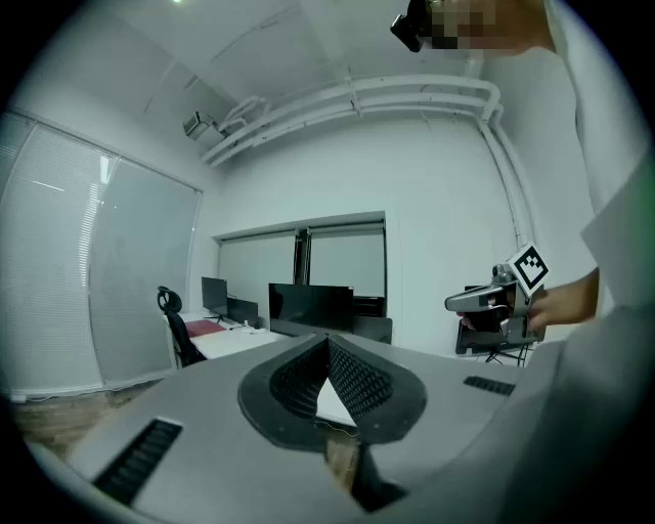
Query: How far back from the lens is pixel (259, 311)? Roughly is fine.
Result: ~156 centimeters.
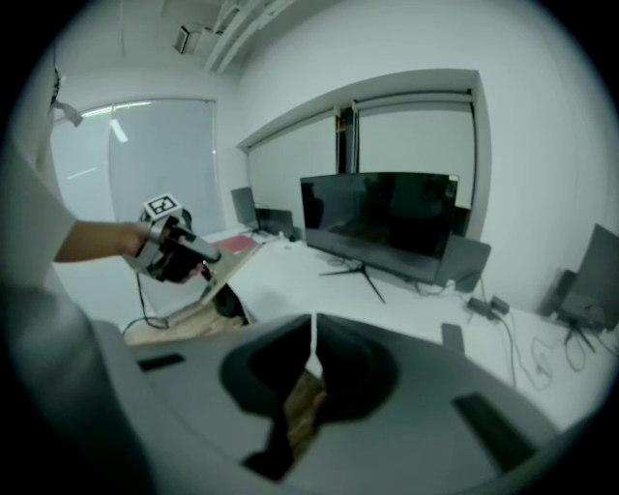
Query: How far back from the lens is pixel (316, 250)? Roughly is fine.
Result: ~97 centimeters.
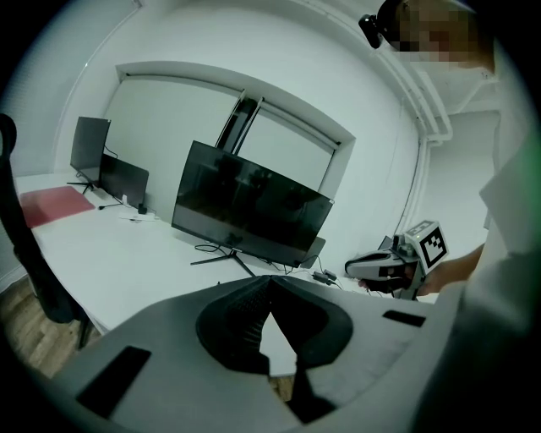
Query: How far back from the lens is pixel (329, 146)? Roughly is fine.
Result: ~93 centimeters.
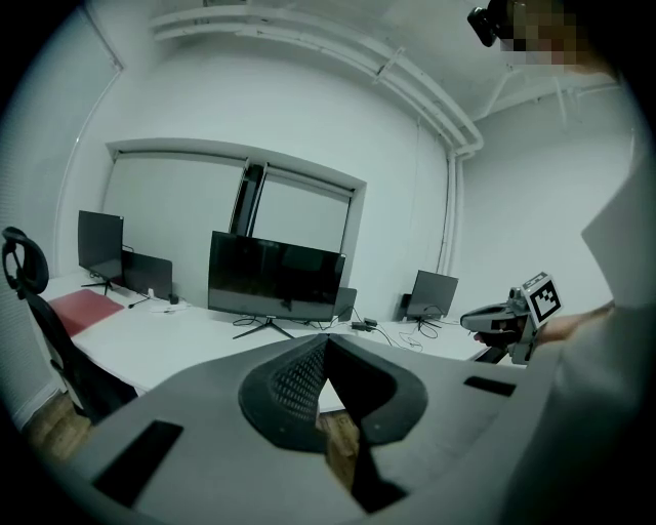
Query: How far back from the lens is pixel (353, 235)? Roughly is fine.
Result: ~113 centimeters.
